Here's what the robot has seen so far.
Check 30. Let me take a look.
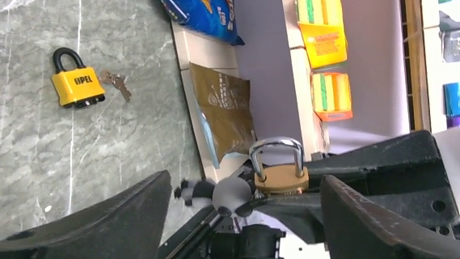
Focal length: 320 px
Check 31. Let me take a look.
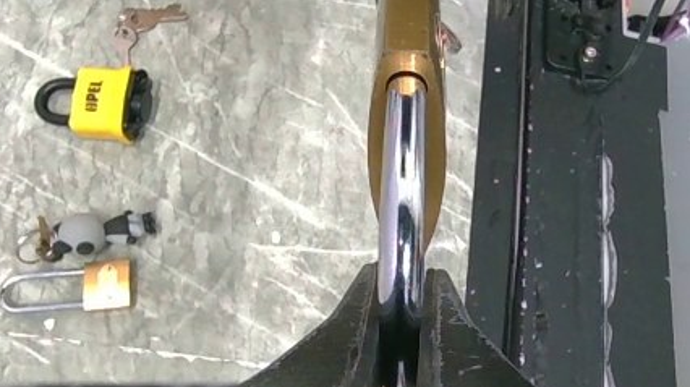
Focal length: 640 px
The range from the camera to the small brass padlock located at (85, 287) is 379 mm.
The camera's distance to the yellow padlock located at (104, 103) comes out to 404 mm.
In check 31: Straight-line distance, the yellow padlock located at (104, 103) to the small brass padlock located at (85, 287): 118 mm.
